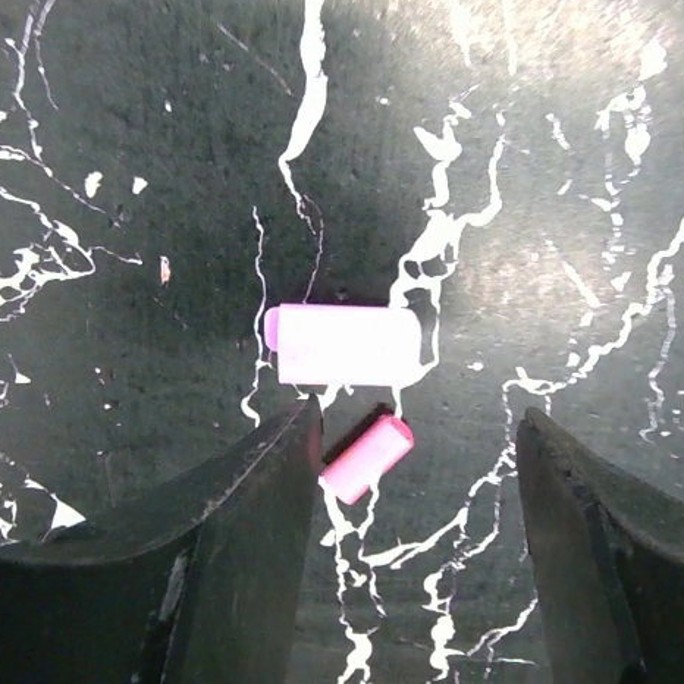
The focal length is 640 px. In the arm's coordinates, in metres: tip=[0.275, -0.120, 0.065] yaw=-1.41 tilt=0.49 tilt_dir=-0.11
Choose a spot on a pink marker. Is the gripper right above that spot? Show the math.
Pink marker: pixel (386, 441)
Going straight down, the gripper lands at: (401, 357)
Error right in the image: about -0.005 m
Error up in the image: about -0.036 m
Image right, in the arm's axes = (cos(yaw), sin(yaw)) = (cos(-1.41), sin(-1.41)) = (0.160, -0.987)
Image up, in the arm's axes = (-sin(yaw), cos(yaw)) = (0.987, 0.160)
Move = error right * image right + error up * image up = -0.005 * (0.160, -0.987) + (-0.036) * (0.987, 0.160) = (-0.036, -0.001) m
Target = tip + move = (0.275, -0.120) + (-0.036, -0.001) = (0.239, -0.121) m
Length of the move = sqrt((-0.036)^2 + (-0.001)^2) = 0.036 m
Lined up (within 0.02 m)? 0.036 >= 0.02, so no
